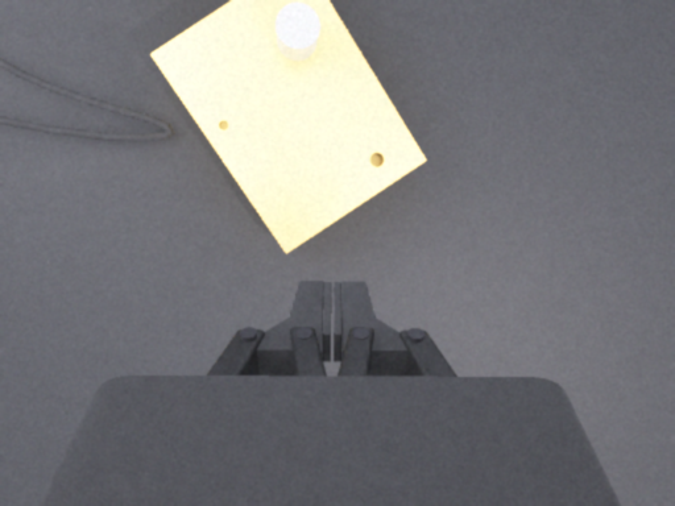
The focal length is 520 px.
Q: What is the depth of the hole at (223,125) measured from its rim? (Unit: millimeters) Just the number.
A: 7
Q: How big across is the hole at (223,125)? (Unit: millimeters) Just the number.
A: 6
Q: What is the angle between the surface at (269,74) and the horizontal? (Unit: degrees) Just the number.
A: 0
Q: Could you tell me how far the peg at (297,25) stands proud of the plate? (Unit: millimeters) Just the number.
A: 29
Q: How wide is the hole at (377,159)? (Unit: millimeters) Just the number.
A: 9
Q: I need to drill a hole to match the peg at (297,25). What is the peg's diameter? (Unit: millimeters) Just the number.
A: 24
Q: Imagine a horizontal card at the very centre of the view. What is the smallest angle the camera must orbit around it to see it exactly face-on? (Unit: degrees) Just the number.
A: 9
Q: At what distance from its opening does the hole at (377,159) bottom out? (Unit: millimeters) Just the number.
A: 15
